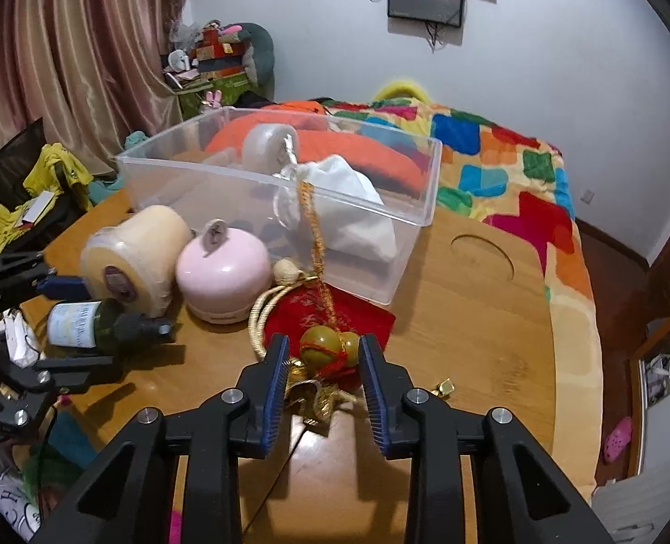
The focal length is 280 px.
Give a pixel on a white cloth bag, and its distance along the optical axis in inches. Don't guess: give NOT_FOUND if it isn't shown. (x=336, y=176), 7.7 inches
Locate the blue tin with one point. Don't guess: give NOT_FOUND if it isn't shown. NOT_FOUND
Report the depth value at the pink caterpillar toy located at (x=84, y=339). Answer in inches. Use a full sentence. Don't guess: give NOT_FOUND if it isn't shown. NOT_FOUND
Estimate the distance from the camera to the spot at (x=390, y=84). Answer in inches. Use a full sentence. The z-distance from the camera to the spot at (x=390, y=84) is 54.9 inches.
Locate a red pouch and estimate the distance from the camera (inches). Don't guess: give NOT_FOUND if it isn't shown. (x=349, y=316), 6.7 inches
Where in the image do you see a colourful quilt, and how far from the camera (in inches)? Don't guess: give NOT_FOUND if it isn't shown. (x=500, y=161), 23.5 inches
